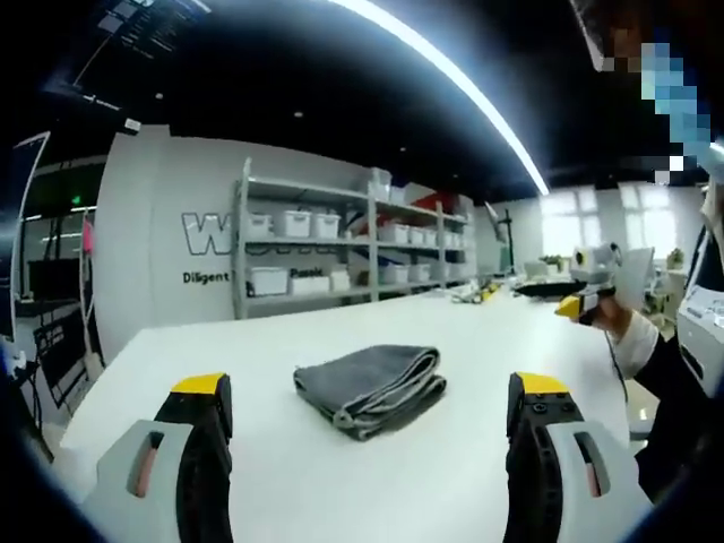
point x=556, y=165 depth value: 11 feet
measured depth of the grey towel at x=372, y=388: 1 foot
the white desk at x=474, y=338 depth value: 2 feet
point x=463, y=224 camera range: 16 feet
